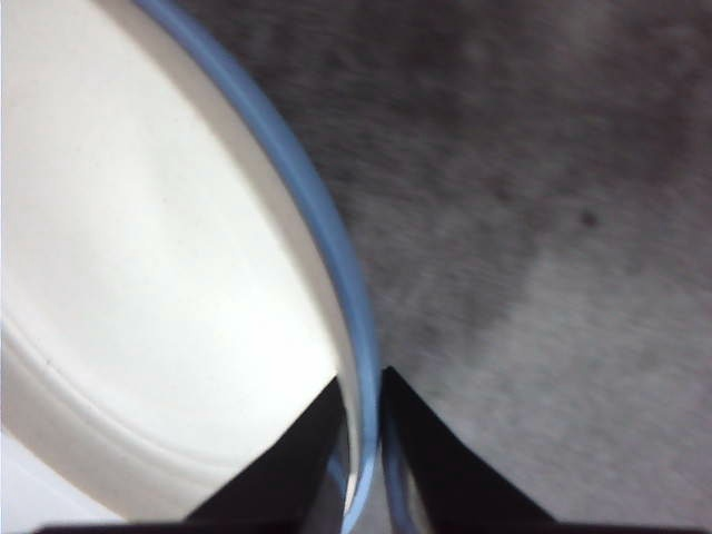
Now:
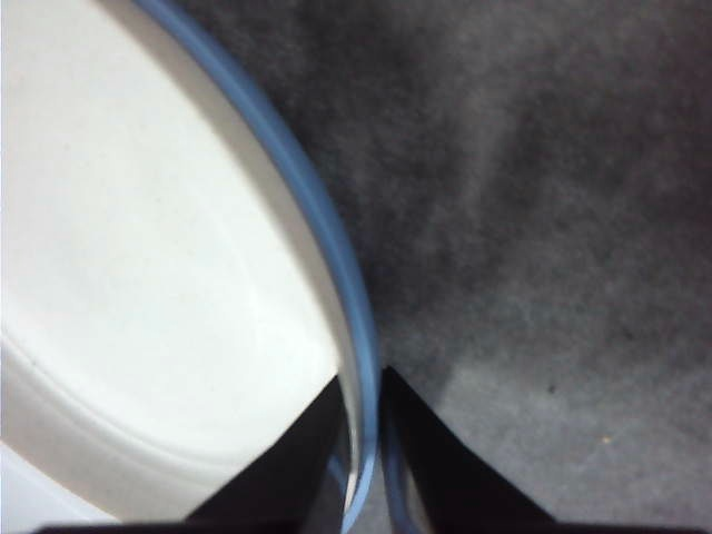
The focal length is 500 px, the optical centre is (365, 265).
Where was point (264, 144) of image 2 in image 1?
moved
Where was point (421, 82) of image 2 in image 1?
hidden
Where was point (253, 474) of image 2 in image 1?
on the gripper
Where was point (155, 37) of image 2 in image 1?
moved
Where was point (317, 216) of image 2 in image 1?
moved
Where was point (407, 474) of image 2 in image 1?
on the gripper
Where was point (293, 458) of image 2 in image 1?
on the gripper
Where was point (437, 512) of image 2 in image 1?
on the gripper
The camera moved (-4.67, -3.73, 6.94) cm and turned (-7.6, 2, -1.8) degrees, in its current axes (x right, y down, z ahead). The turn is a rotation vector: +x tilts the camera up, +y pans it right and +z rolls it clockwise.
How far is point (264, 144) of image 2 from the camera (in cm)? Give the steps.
Same point in image 1: it moved, so can't triangulate
Depth ≈ 11.2 cm
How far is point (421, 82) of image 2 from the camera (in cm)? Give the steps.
Same point in image 1: hidden, so can't triangulate
Depth ≈ 9.7 cm
